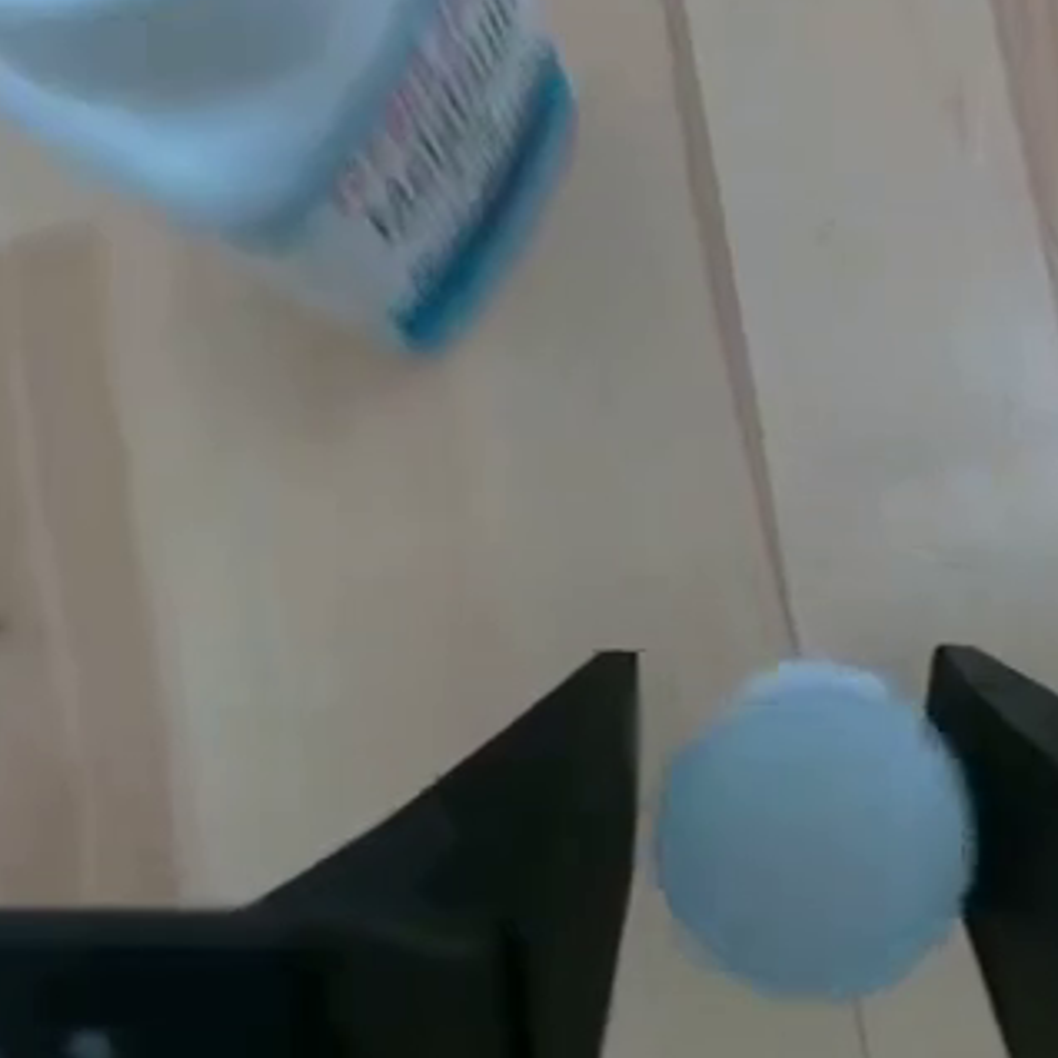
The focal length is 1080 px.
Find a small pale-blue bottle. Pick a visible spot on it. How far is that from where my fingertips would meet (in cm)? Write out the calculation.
Where the fingertips would meet: at (796, 702), depth ≈ 10.9 cm
Small pale-blue bottle: at (813, 833), depth ≈ 8.8 cm
Ahead = object depth - fingertip depth = 8.8 - 10.9 = -2.1 cm
Right of the fingertips ≈ -0.1 cm
Down from the fingertips ≈ 0.7 cm
Distance = √(ahead² + right² + down²) = √((-2.1)² + (-0.1)² + 0.7²) = 2.2 cm
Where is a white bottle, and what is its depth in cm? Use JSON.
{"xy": [257, 71], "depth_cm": 9.4}
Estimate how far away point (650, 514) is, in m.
0.154
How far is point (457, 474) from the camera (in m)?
0.158
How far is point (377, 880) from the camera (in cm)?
6.1
